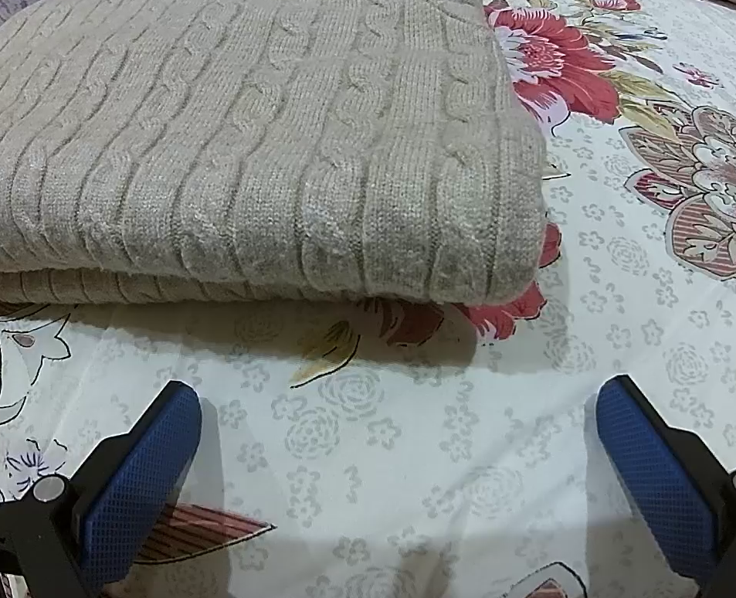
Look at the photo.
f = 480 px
Q: How far would I have to move to get from the surface at column 526, row 497 to the surface at column 249, row 24 in a straight line? I need it in cm.
A: Approx. 17.6 cm
Q: Check: the surface at column 586, row 83 nearer than 40 cm to camera? Write 1 for yes and 0 for no.
A: 1
Q: Which is closer to where the photo was taken from, the surface at column 249, row 24 or the surface at column 526, row 497?
A: The surface at column 526, row 497
Q: Can you tell how far the surface at column 260, row 188 is from the camera? I need it in cm.
A: Approx. 10.6 cm
Q: Determine the distance from the surface at column 586, row 83 to the surface at column 42, row 100. I need it in cm.
A: Approx. 22.9 cm
Q: From the camera, how far is the surface at column 42, row 100? I need it in cm.
A: Approx. 12.9 cm
